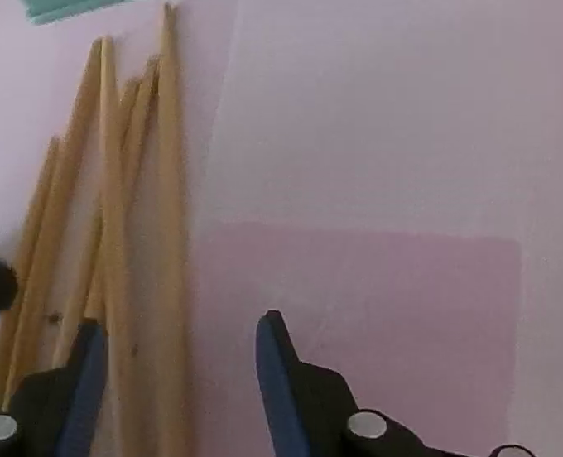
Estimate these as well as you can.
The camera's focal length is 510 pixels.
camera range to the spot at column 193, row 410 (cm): 13
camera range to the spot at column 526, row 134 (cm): 14
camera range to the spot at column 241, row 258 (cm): 15
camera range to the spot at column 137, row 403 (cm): 14
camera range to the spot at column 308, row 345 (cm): 13
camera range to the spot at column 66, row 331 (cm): 15
